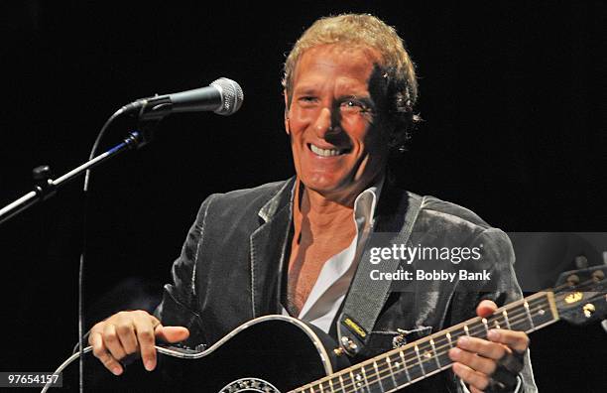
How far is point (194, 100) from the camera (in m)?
4.83
